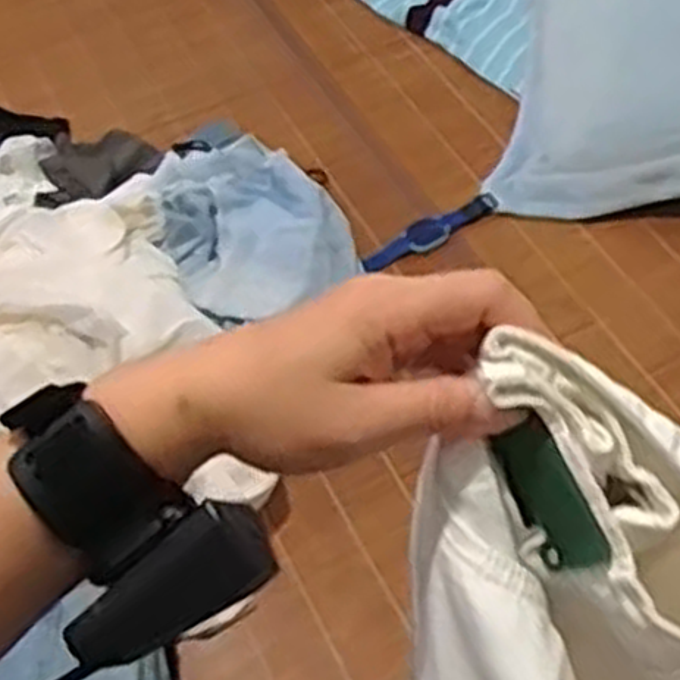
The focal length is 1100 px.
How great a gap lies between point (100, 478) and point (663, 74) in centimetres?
100.9

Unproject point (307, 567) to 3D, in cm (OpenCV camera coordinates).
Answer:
(-2.8, 20.2, 102.8)

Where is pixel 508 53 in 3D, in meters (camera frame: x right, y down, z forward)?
(0.221, -0.374, 1.401)

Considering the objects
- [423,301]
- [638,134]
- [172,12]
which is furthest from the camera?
[172,12]

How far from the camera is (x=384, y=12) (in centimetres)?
152.9

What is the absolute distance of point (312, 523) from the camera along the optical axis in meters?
1.045

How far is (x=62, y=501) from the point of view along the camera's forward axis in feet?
1.248

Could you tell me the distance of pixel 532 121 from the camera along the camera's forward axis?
4.272ft

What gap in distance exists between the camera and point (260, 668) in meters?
0.987

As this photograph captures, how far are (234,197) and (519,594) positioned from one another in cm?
83.1

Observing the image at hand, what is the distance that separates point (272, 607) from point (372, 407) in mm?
684

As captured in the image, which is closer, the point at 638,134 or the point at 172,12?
the point at 638,134

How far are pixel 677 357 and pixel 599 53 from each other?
38.2 cm

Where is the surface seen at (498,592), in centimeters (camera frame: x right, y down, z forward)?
(5.4, 8.4, 38.2)

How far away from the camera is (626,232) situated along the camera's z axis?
122.9 cm

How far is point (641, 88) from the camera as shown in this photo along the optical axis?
1.226 meters

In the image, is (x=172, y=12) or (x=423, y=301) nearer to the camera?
(x=423, y=301)

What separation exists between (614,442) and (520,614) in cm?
6.6

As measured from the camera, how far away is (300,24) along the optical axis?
5.015 feet

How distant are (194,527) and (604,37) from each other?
1.058m

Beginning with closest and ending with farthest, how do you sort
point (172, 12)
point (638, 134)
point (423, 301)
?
point (423, 301) < point (638, 134) < point (172, 12)

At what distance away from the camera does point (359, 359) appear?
369 millimetres
